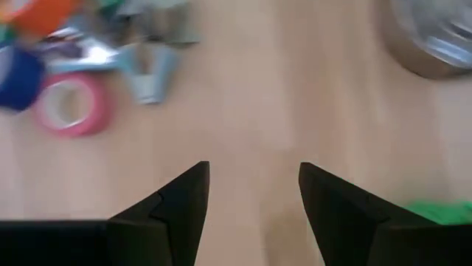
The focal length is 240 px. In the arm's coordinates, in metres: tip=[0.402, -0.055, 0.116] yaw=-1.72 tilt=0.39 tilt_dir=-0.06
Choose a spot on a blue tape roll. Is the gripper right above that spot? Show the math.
Blue tape roll: pixel (22, 66)
Spot straight below the gripper: (250, 156)
Gap right in the image ≈ -0.195 m
Gap up in the image ≈ 0.078 m
Image right, in the arm's axes = (cos(yaw), sin(yaw)) = (cos(-1.72), sin(-1.72)) = (-0.149, -0.989)
Image up, in the arm's axes = (-sin(yaw), cos(yaw)) = (0.989, -0.149)
Move = gap right · image right + gap up · image up = -0.195 · (-0.149, -0.989) + 0.078 · (0.989, -0.149) = (0.106, 0.181) m
New position = tip + move = (0.402, -0.055) + (0.106, 0.181) = (0.508, 0.126) m
Distance to move = √(0.106² + 0.181²) = 0.210 m
Lined up (within 0.02 m)? 0.210 ≥ 0.02, so no
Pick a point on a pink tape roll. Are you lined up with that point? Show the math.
Pink tape roll: pixel (61, 83)
Spot straight below the gripper: (250, 156)
Gap right in the image ≈ -0.175 m
Gap up in the image ≈ 0.067 m
Image right, in the arm's axes = (cos(yaw), sin(yaw)) = (cos(-1.72), sin(-1.72)) = (-0.149, -0.989)
Image up, in the arm's axes = (-sin(yaw), cos(yaw)) = (0.989, -0.149)
Move = gap right · image right + gap up · image up = -0.175 · (-0.149, -0.989) + 0.067 · (0.989, -0.149) = (0.092, 0.163) m
New position = tip + move = (0.402, -0.055) + (0.092, 0.163) = (0.494, 0.108) m
Distance to move = √(0.092² + 0.163²) = 0.187 m
Lined up (within 0.02 m)? 0.187 ≥ 0.02, so no
